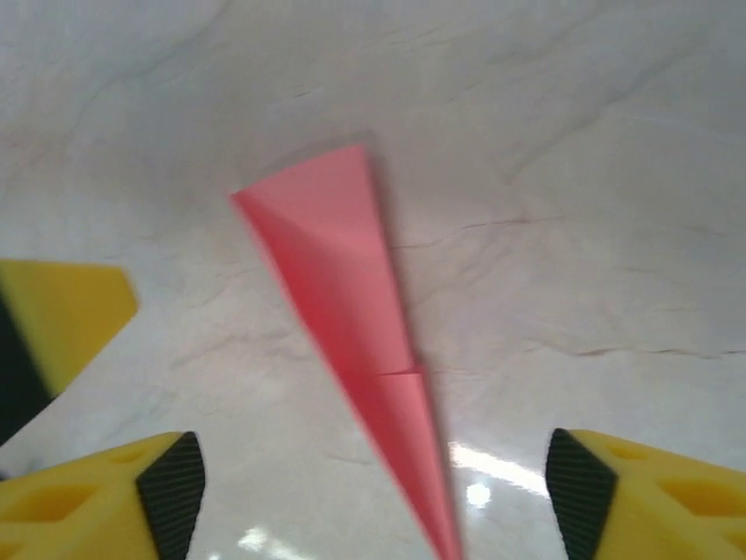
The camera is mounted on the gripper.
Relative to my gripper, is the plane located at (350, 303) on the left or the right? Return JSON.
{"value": "left"}
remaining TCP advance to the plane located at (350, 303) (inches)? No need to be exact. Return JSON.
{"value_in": 5}
